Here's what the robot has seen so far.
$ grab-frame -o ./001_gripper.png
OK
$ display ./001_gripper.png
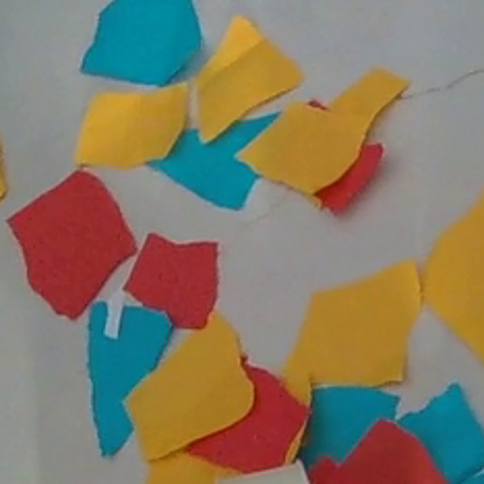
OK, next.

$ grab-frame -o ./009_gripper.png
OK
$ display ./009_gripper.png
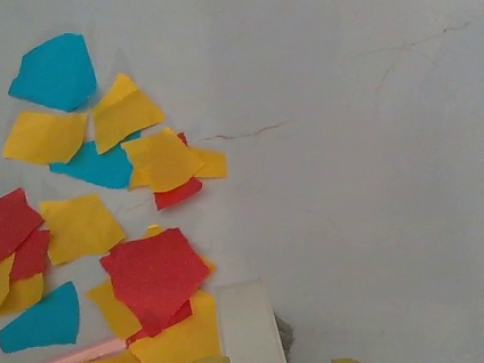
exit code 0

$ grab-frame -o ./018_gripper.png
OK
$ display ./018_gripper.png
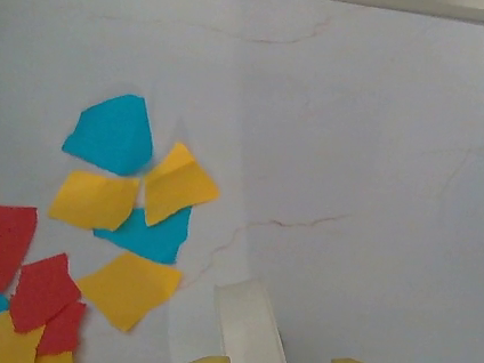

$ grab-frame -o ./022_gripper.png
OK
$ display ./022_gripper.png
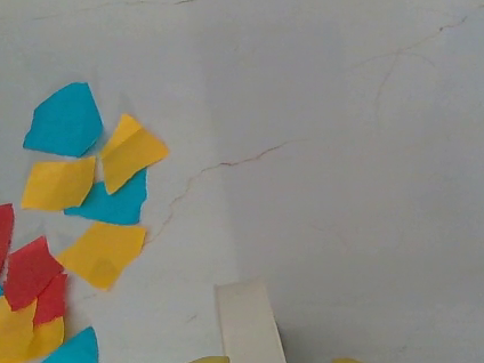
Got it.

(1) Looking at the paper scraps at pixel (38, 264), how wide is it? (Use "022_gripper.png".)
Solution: My estimate is 38mm.
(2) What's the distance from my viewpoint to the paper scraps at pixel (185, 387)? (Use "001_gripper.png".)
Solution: Somewhere near 315mm.
